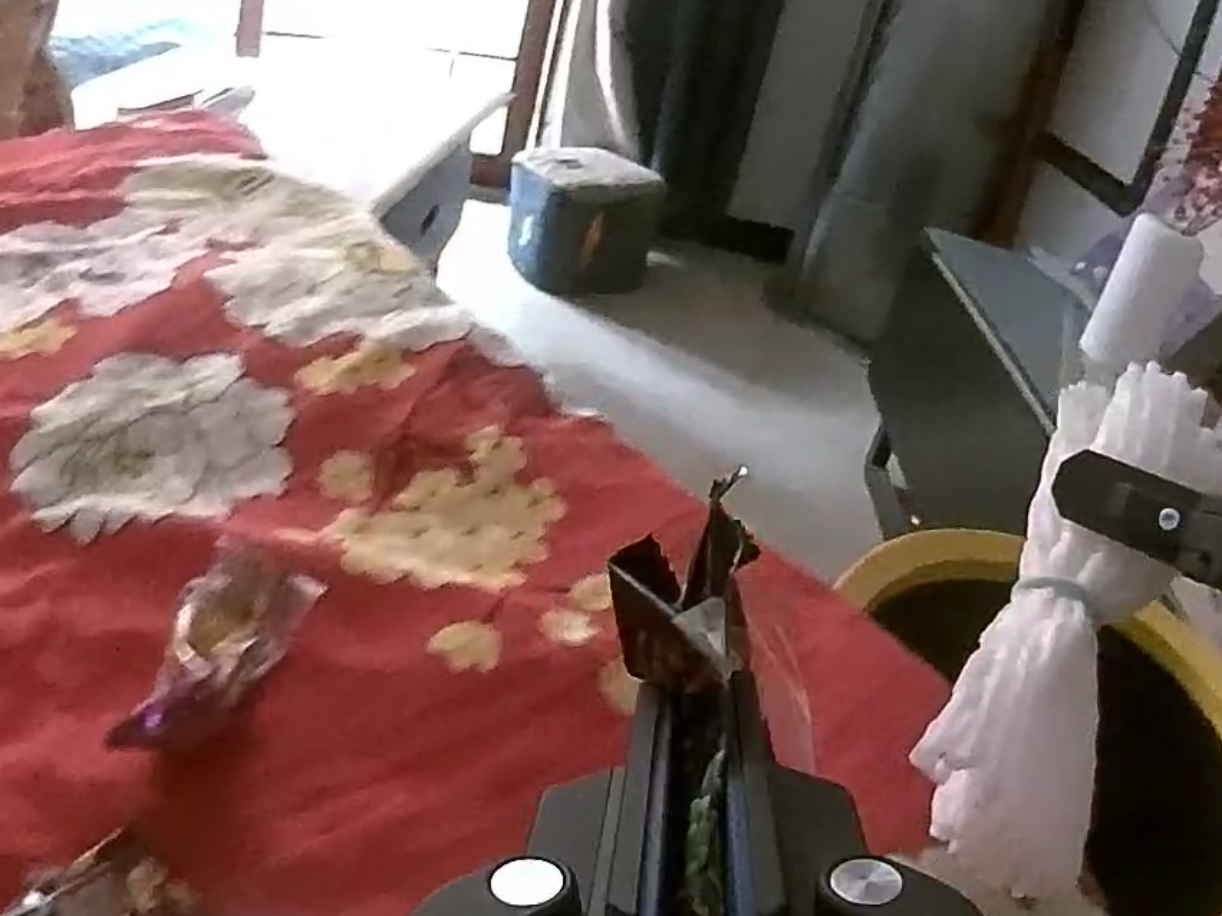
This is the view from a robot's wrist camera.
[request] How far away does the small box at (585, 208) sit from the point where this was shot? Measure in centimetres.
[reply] 168.6 cm
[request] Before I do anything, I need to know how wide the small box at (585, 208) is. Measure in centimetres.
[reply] 31.2 cm
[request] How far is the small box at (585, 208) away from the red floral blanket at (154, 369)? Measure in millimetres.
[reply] 1477 mm
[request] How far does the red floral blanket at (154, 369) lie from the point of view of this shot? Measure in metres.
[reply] 0.307 m
